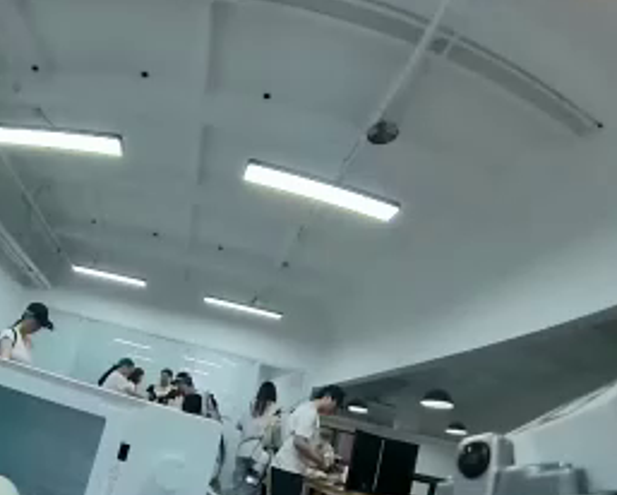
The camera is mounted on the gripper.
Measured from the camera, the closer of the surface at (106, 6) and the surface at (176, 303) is the surface at (106, 6).
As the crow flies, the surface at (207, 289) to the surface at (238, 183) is 7.3 feet.
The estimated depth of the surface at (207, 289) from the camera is 18.1 feet.
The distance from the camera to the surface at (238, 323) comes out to 17.9 feet.
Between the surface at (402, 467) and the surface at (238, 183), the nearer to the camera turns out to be the surface at (402, 467).
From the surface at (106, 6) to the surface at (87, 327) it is 13.5 feet.
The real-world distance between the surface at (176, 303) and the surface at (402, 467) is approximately 13.6 feet.
